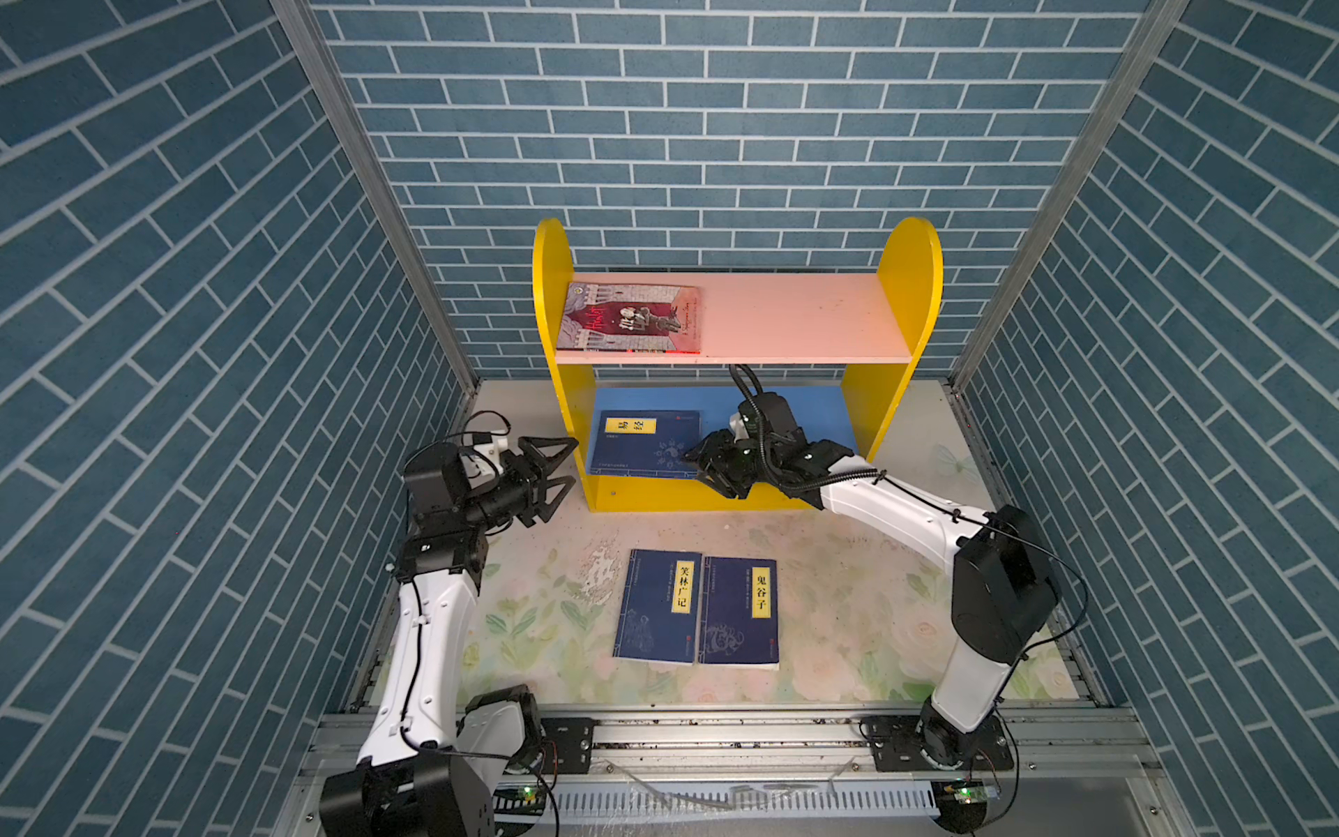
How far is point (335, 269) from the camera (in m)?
0.821
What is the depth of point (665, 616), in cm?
86.1
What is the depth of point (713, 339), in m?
0.725
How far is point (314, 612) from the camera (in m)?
0.761
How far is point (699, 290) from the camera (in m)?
0.793
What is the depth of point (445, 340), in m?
1.166
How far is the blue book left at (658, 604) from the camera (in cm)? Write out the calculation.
True size ≈ 14.3 cm
Edges: (617, 601), (700, 608)
Size in the image = sqrt((700 - 617)^2 + (608 - 601)^2) = 83 px
Focal length ≈ 510 px
Distance from the camera = focal length * true size / size in the image = 510 * 14.3 / 83 = 87.9 cm
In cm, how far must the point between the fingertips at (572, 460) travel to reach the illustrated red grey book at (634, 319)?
22.5
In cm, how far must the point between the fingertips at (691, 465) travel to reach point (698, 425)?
10.6
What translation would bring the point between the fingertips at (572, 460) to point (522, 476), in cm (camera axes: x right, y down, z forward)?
-4.0, 1.5, -10.4
